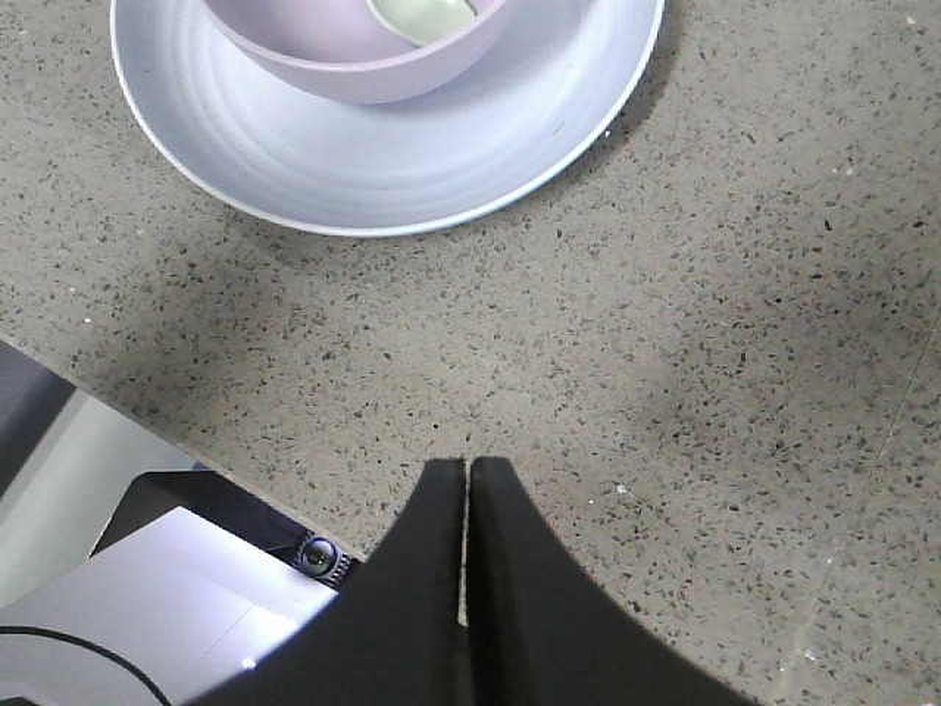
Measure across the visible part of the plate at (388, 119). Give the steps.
Real size ~ 17.7 cm
Edges: (136, 119), (612, 119)
Apparent size = 612 - 136 = 476 px
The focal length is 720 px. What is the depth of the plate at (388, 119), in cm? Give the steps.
Distance from the camera = focal length * real size / apparent size = 720 * 17.7 / 476 = 26.8 cm
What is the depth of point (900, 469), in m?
0.251
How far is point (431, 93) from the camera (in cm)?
29.8
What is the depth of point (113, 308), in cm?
28.6
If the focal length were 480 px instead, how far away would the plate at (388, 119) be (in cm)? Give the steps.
Distance from the camera = focal length * real size / apparent size = 480 * 17.7 / 476 = 17.8 cm
